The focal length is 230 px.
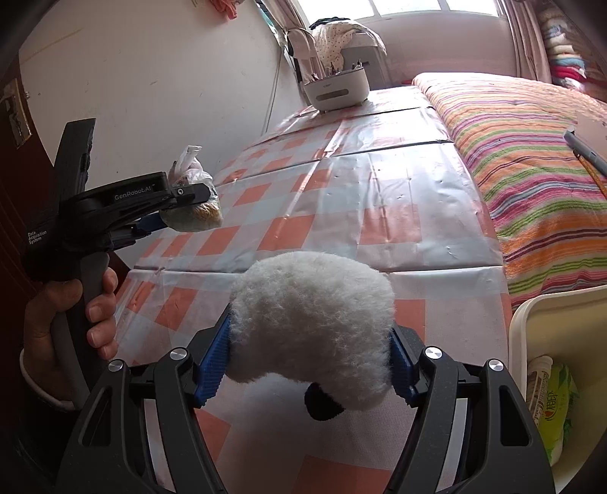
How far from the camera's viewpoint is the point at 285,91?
1.202m

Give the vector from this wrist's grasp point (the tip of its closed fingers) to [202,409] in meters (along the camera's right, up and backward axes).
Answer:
(-0.079, -0.086, -0.006)

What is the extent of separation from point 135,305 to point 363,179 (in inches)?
14.63

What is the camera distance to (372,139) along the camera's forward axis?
0.372m

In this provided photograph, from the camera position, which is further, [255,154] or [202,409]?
[255,154]

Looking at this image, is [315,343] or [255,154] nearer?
[315,343]

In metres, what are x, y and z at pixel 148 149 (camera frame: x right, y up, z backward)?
(-0.484, 0.309, -0.559)

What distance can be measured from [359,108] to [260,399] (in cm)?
70.1

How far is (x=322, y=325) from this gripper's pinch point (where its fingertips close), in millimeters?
48

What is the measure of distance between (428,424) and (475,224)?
0.184 metres

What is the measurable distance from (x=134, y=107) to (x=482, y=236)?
869 mm

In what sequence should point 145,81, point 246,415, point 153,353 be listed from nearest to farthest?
1. point 246,415
2. point 153,353
3. point 145,81

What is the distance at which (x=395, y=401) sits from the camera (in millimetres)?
103

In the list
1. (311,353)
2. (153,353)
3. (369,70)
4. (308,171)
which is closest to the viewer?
(311,353)

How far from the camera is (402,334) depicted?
8.6 cm

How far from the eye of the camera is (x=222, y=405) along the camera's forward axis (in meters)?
0.135

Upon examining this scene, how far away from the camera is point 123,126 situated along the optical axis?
46.5 cm

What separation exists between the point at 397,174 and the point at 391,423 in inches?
10.24

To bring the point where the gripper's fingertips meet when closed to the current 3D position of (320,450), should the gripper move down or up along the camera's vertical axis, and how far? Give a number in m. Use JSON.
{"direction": "down", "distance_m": 0.077}

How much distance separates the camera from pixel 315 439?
101mm

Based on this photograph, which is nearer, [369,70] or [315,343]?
[315,343]

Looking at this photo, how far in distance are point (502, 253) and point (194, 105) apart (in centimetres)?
96.2

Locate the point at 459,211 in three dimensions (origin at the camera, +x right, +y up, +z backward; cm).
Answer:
(14.4, 3.5, -18.2)

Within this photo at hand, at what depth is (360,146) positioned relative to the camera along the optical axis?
14.30 inches

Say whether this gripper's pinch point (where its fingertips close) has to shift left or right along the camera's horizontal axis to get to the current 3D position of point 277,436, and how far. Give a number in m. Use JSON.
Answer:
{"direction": "left", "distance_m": 0.018}

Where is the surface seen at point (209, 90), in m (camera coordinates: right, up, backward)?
(-0.388, 0.651, -0.737)

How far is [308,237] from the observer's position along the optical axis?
0.237m
